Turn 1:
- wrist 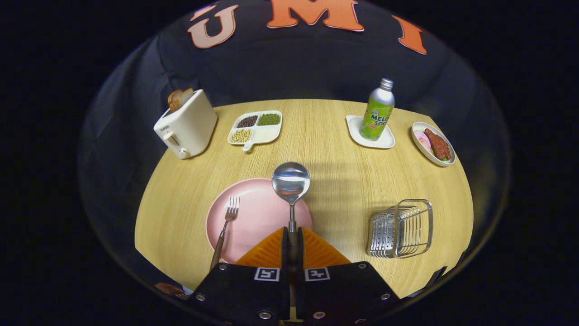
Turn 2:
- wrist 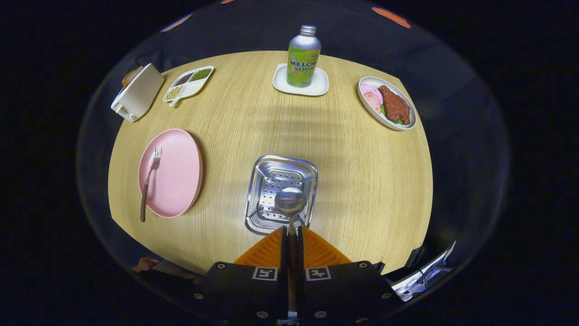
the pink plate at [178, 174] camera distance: 24.4 centimeters.
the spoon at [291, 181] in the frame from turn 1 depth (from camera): 15.9 centimeters.
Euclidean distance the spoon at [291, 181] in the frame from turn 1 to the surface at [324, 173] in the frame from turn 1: 17.8 centimeters.
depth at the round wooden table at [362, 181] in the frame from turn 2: 27.1 centimeters.
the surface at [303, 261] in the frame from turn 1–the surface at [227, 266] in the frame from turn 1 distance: 4.9 centimeters.
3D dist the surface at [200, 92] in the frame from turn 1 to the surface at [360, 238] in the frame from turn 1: 63.0 centimeters.
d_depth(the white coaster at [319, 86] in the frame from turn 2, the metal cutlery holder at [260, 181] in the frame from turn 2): 4.9 centimeters.
